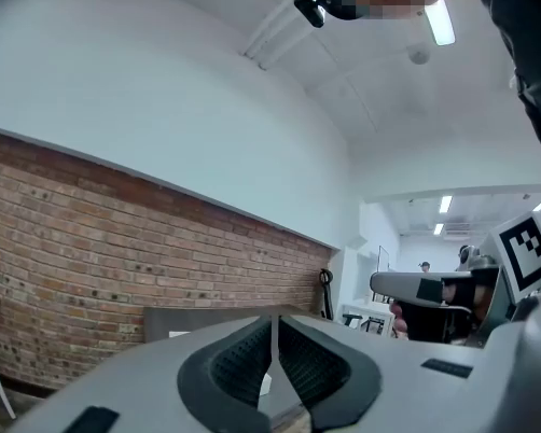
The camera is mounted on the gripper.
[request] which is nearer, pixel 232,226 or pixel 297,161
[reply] pixel 232,226
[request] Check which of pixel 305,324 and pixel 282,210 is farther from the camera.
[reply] pixel 282,210
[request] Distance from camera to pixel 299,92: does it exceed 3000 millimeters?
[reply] no
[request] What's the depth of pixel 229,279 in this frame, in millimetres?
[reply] approx. 1047 millimeters
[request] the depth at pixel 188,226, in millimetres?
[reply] approx. 918 millimeters
